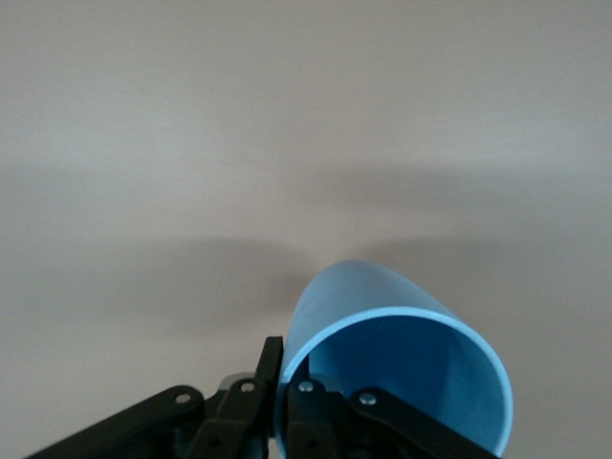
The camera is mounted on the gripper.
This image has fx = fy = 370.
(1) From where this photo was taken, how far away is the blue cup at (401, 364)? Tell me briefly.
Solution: 0.188 m.
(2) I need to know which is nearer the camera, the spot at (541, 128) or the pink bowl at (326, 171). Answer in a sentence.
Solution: I don't see a pink bowl.
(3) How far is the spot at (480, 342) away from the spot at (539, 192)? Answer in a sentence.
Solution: I get 0.222 m.
